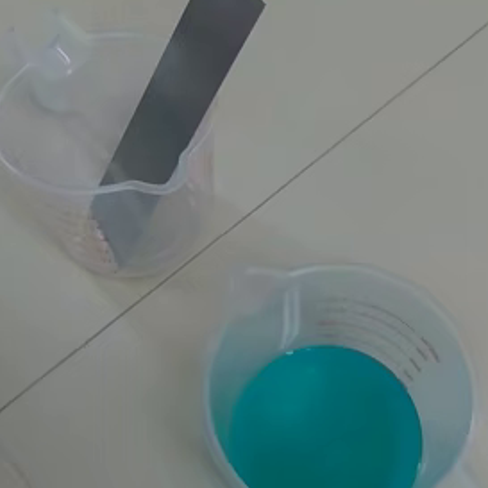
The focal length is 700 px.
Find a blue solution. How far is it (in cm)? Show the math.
Position in the image: (324, 442)
Opposite edges: (234, 408), (418, 461)
Apparent size = sqrt((418 - 234)^2 + (461 - 408)^2) = 191 px
Physical size: about 7.9 cm
Depth = focal length * physical size / apparent size = 700 * 7.9 / 191 = 29.0 cm
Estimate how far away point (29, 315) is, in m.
0.332
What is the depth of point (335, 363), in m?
0.299
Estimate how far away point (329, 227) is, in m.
0.371
